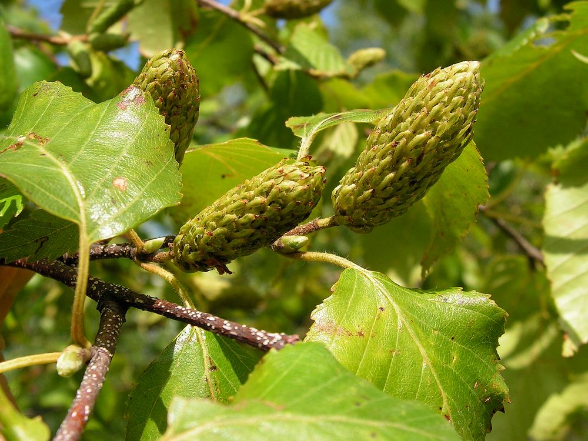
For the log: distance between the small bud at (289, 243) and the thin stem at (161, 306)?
Approximately 0.020 m.

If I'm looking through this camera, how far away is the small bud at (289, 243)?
Maybe 0.124 m.

